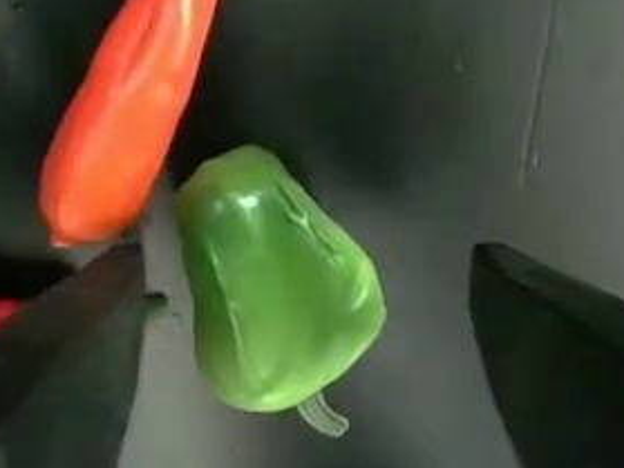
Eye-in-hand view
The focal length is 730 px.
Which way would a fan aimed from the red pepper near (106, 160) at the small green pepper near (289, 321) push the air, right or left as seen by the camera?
Right.

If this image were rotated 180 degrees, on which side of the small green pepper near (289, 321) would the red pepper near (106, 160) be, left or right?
Right.

